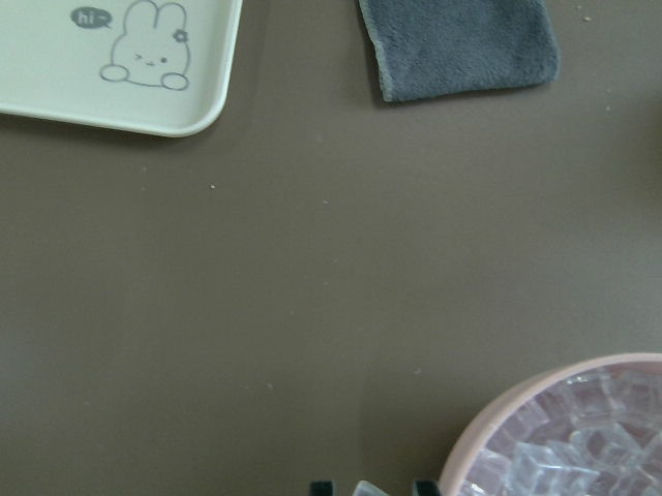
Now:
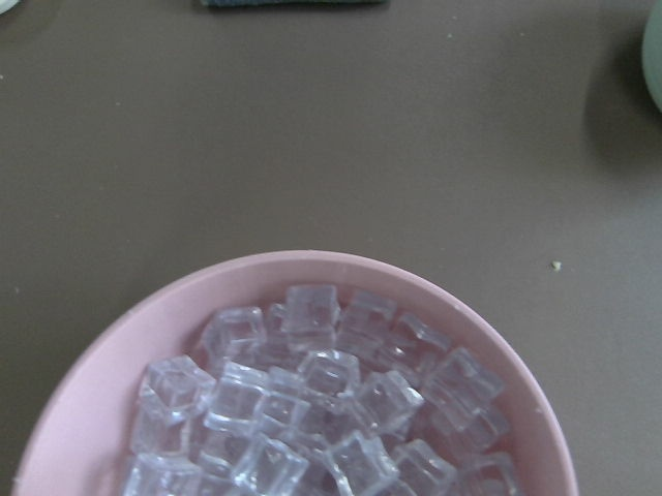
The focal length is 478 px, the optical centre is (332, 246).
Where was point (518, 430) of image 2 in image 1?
out of view
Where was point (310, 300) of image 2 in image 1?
[586, 382]
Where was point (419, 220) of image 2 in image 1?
[608, 281]
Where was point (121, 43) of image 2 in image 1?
[317, 145]
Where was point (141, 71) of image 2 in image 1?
[339, 169]
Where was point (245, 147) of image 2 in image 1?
[445, 230]
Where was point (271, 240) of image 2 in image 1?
[482, 313]
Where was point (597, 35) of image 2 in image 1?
out of view
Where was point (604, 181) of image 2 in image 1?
out of view
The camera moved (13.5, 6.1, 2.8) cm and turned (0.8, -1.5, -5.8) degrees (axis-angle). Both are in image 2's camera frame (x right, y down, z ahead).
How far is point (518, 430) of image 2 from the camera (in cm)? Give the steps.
In image 1: out of view, so can't triangulate
Depth by eye ~ 18.9 cm
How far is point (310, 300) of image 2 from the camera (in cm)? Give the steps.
In image 1: (586, 382)
Lens distortion: small
With the camera's turn undone = (586, 382) rotated by (-0.8, 1.5, 5.8) degrees = (588, 417)
Parallax in x = 588 - 310 = 278 px
Pixels from centre = 588 - 332 = 256 px
Depth = (focal length * move right - pixels from centre * move ahead) / parallax = (478 * 13.5 - 256 * 2.8) / 278 = (6453 - 716.8) / 278 = 5736.2 / 278 = 20.6 cm
